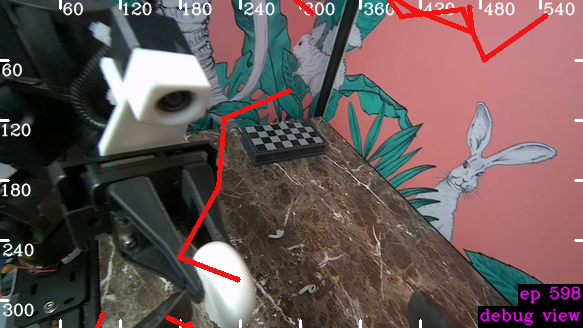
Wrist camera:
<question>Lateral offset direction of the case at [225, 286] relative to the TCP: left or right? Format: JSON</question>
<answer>{"result": "left"}</answer>
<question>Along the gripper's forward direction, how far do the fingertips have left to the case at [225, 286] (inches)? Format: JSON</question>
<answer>{"result_in": 0.9}</answer>
